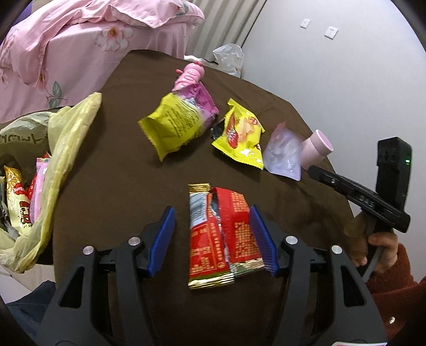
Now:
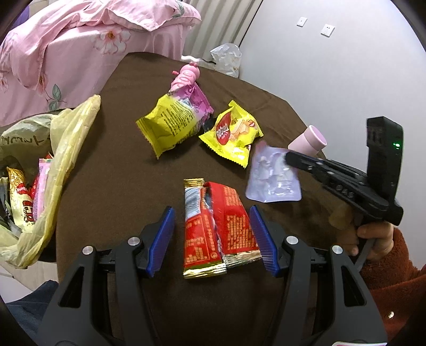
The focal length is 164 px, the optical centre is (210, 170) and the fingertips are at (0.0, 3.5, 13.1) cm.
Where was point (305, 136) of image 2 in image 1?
[311, 141]
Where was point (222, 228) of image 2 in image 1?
[230, 236]
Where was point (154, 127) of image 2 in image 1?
[158, 128]
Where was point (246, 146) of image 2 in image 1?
[256, 146]
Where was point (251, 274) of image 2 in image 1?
[259, 281]
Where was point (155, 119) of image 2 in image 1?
[159, 119]
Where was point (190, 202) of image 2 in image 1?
[196, 208]
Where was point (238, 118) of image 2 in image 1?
[240, 117]
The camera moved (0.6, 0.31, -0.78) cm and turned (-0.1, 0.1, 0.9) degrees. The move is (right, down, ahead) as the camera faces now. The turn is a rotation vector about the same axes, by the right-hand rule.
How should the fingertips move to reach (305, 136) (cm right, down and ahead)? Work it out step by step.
Same point in image 1: (311, 141)
Lens distortion: too large to triangulate
Depth: about 26.0 cm
Right of the camera: about 17.3 cm
Down from the camera: about -6.1 cm
Offset = (right, down, depth) - fingertips = (17.3, -6.1, 26.0) - (0.0, 3.5, 13.1) = (17.3, -9.6, 12.9) cm
Between the fingers? no
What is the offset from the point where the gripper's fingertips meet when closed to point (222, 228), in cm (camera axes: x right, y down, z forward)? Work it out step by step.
Same point in image 1: (230, 236)
Lens distortion: small
Without the rotation = (230, 236) rotated by (0.1, -0.1, -0.9) degrees = (231, 235)
Disparity in x = 231 - 222 = 9 px, too small to triangulate
Depth: about 12.1 cm
Right of the camera: about 0.9 cm
Down from the camera: about 4.6 cm
Offset = (right, down, depth) - fingertips = (0.9, 4.6, 12.1) - (0.0, 3.5, 13.1) = (0.9, 1.1, -1.0) cm
Between the fingers? yes
